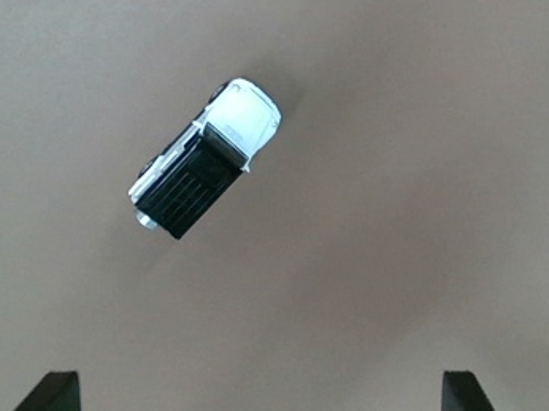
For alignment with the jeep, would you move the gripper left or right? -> Left.
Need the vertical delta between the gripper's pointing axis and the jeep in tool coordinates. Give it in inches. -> Up: 1.2 inches.
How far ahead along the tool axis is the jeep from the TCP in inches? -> About 11.2 inches.
